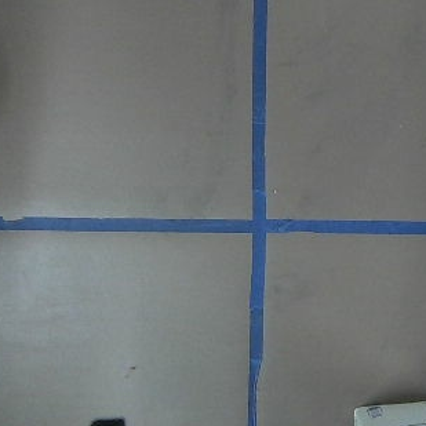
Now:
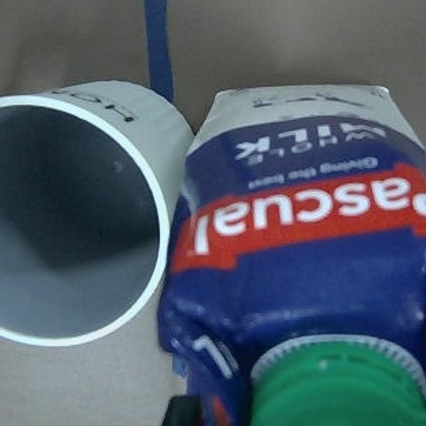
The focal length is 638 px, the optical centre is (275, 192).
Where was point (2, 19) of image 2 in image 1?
out of view
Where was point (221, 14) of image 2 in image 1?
out of view
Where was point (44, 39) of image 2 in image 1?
out of view
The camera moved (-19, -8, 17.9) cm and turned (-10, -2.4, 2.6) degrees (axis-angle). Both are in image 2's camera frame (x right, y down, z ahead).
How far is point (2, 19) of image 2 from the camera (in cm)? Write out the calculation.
Match in image 1: out of view, so can't triangulate
Depth ≈ 27.6 cm
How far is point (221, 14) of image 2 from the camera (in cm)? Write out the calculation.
Match in image 1: out of view, so can't triangulate
Depth ≈ 27.3 cm
